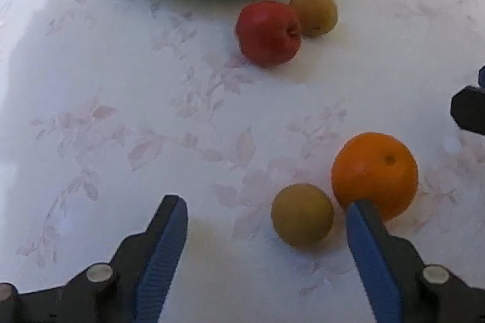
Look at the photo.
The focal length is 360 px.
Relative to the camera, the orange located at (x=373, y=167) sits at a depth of 4.9 in.
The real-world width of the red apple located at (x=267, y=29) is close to 1.2 in.
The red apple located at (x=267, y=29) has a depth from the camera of 6.2 in.
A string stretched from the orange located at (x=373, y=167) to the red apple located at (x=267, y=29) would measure 3.0 in.
